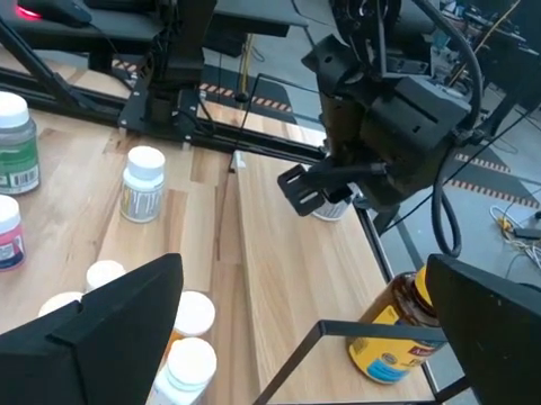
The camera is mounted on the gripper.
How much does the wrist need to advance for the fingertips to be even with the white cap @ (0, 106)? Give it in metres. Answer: About 0.312 metres along the axis.
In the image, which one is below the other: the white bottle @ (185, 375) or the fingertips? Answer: In the image, the white bottle @ (185, 375) is below the fingertips.
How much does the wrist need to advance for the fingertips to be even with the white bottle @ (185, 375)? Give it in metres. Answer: About 0.127 metres along the axis.
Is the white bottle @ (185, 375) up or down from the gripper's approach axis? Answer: The gripper should go down.
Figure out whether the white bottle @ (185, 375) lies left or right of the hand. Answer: Left, I think.
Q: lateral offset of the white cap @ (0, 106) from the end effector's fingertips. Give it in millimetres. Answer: It comes to 309 millimetres left.
